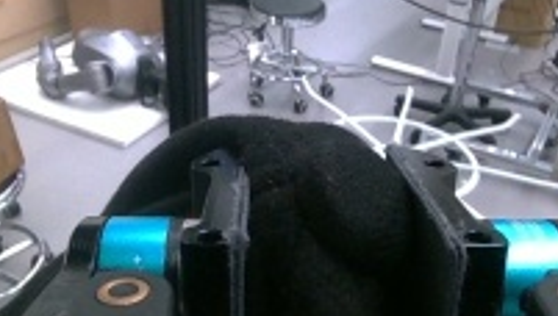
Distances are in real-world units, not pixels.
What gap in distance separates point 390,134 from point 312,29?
1113 mm

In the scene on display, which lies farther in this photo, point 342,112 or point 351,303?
point 342,112

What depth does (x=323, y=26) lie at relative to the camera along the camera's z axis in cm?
343.3

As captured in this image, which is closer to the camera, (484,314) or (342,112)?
(484,314)

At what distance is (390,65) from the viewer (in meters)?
2.976

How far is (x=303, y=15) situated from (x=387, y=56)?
2.696 feet

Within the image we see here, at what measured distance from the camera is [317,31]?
337.4cm

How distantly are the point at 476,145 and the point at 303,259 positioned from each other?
89.50 inches

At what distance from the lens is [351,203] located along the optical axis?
95 millimetres

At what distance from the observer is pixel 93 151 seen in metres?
2.246

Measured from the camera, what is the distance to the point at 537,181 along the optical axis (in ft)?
7.049

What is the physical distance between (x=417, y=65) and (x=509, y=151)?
3.115 feet

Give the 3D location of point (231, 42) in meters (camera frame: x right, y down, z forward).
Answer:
(-0.250, -0.604, 3.178)

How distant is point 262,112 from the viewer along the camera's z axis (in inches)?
101.33

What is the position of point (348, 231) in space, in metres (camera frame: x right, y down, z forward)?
(0.011, 0.011, 0.093)

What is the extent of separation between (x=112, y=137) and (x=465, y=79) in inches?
57.51

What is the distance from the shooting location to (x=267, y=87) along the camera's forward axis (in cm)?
272.8

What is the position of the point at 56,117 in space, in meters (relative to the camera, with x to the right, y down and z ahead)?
(-0.890, -0.161, 2.388)

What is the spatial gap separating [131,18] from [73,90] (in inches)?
26.17

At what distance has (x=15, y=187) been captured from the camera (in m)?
1.366
